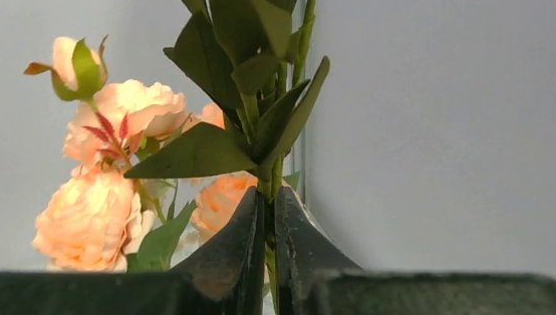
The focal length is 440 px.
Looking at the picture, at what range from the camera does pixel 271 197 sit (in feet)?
0.423

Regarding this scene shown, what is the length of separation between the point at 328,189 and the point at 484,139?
39.4cm

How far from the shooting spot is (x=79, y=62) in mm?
202

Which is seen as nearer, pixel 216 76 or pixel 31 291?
pixel 31 291

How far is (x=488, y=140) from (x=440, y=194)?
106 mm

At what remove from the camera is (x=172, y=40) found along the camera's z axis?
0.606 metres

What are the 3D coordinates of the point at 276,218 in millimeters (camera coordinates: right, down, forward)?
(0, 16, 112)

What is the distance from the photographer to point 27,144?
0.606 meters

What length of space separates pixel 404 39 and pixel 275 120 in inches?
15.85

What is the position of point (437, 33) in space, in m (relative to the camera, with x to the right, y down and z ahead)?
(0.156, -0.122, 0.423)

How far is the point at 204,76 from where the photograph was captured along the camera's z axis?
107 millimetres

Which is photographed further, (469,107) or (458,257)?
(458,257)

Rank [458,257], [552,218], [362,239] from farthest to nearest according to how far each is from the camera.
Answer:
1. [362,239]
2. [458,257]
3. [552,218]

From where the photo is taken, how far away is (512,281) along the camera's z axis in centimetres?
3.4

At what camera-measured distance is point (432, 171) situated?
0.490m

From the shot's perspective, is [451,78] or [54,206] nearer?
[54,206]

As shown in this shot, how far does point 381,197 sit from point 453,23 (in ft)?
0.920

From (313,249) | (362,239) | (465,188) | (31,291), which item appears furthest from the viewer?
(362,239)

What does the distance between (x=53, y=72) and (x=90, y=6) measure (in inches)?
15.42

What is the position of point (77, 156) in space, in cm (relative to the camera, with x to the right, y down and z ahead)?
(-10.9, 0.0, 23.3)

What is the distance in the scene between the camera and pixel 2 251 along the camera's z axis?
0.688 meters

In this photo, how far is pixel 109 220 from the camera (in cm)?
21.8

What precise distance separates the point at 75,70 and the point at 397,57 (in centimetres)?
37.6
